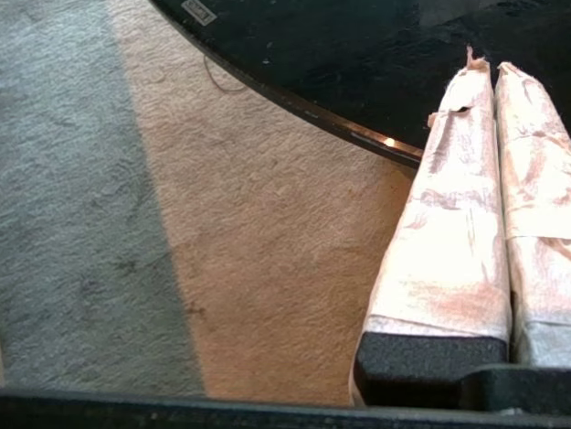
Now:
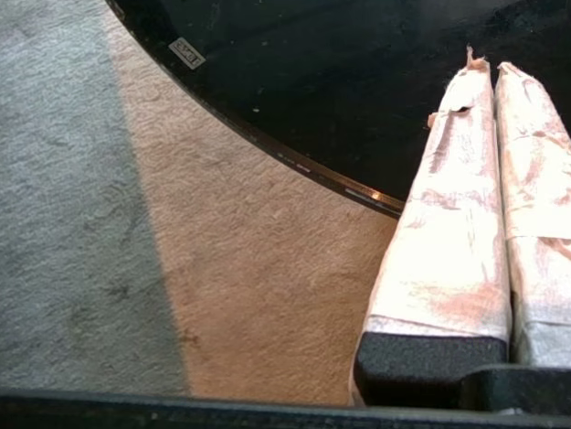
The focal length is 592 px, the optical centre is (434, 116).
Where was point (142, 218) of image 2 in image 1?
[149, 195]
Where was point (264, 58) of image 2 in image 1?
[273, 15]
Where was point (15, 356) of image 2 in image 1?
[26, 327]
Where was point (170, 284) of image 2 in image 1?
[176, 259]
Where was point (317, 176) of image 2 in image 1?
[324, 122]
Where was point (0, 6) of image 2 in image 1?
out of view
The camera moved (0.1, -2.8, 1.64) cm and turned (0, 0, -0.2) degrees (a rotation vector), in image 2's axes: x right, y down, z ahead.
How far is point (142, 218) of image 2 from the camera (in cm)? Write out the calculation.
In image 1: (149, 195)
Lens distortion: small
With the camera's turn undone = (149, 195) rotated by (0, 0, 0.2) degrees = (149, 194)
Parallax in y = 194 - 218 = -24 px
Pixels from centre = 194 - 116 = 78 px
Depth = (focal length × move down - pixels from centre × move ahead) / parallax = (592 × (-2.8) - 78 × 1.64) / (-24) = (-1657.6 - 127.92) / (-24) = -1785.52 / (-24) = 74.4 cm
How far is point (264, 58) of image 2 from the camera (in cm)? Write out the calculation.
In image 1: (273, 15)
Lens distortion: small
With the camera's turn undone = (273, 15) rotated by (0, 0, 0.2) degrees = (273, 14)
Parallax in y = 14 - 58 = -44 px
Pixels from centre = 14 - 116 = -102 px
Depth = (focal length × move down - pixels from centre × move ahead) / parallax = (592 × (-2.8) - (-102) × 1.64) / (-44) = (-1657.6 - (-167.28)) / (-44) = -1490.32 / (-44) = 33.9 cm
